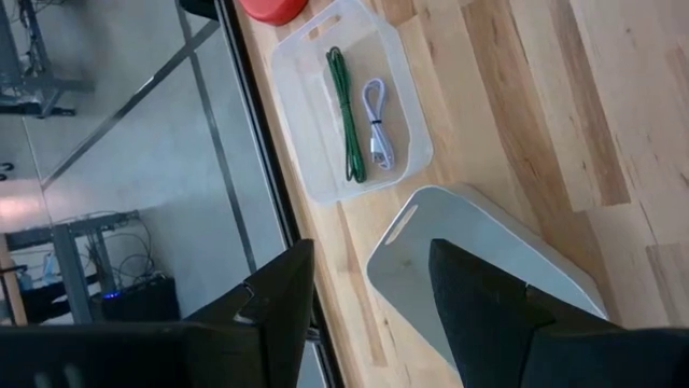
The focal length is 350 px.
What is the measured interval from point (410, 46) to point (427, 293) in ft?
0.956

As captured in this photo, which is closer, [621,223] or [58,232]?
[621,223]

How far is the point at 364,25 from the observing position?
0.430 meters

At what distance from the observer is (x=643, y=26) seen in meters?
0.286

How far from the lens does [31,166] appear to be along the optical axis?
151.20 inches

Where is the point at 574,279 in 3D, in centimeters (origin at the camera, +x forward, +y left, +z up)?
(31.8, -20.9, -7.6)

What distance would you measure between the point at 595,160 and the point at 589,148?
12 mm

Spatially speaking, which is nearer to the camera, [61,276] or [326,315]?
[326,315]

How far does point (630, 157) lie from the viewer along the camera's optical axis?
0.304m

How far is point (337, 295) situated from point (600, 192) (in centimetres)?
36.3

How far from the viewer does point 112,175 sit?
3047mm

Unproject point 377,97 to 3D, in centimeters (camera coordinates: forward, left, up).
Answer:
(43.5, -3.8, 12.4)

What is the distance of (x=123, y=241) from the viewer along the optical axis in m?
2.817

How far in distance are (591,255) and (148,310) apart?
2.852m

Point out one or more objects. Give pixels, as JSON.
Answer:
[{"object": "small white cable coil", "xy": [377, 124]}, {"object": "clear plastic bin", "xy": [350, 102]}]

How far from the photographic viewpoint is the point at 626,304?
0.323m

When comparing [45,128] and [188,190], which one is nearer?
[188,190]

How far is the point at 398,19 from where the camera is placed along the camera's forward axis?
407 mm
